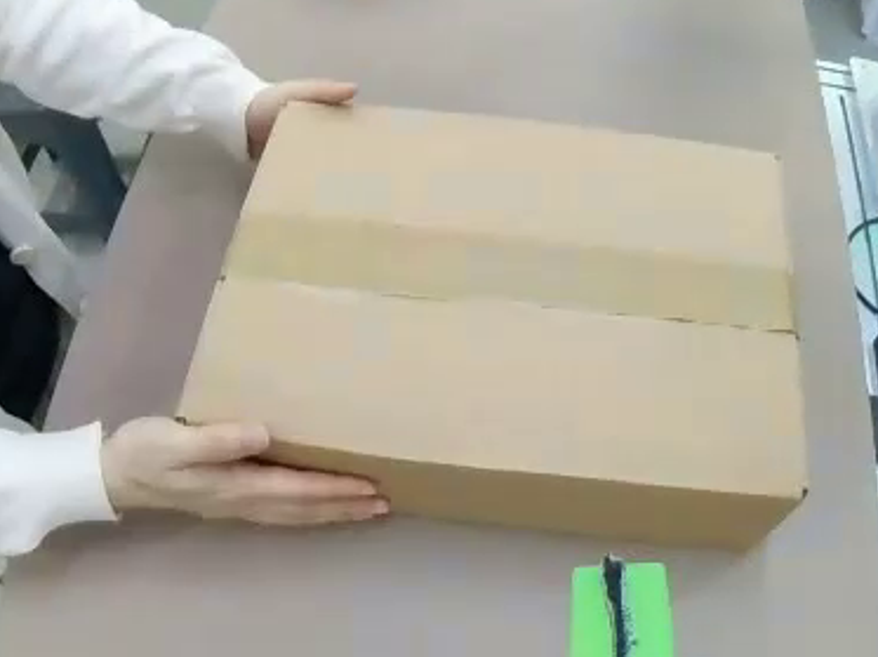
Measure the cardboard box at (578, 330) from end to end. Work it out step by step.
Real size ≈ 34.9 cm
Edges: (217, 287), (797, 357)
Apparent size = √((797 − 217)² + (357 − 287)²) = 584 px
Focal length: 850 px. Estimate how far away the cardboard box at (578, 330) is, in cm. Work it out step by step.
Depth = focal length × real size / apparent size = 850 × 34.9 / 584 = 50.8 cm
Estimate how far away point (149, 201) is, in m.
0.64
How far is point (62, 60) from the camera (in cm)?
54.5
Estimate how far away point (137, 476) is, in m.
0.45
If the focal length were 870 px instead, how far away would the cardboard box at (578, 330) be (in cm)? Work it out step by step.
Depth = focal length × real size / apparent size = 870 × 34.9 / 584 = 52.0 cm
